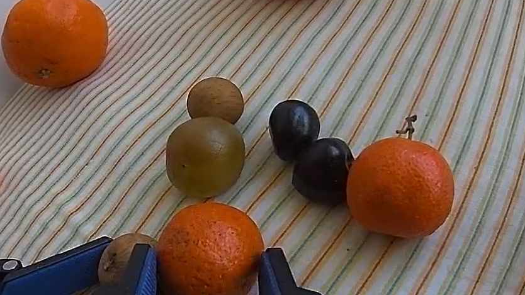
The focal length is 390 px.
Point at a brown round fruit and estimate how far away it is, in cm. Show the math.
Position in the image: (216, 95)
Endpoints: (188, 95), (243, 102)
Span in pixels = sqrt((243 - 188)^2 + (102 - 95)^2) = 55 px
Physical span ≈ 2.4 cm
Distance from the camera = focal length * physical span / span in pixels = 390 * 2.4 / 55 = 17.0 cm
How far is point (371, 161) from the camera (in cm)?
11.0
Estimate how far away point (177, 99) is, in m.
0.20
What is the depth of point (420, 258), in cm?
11.2
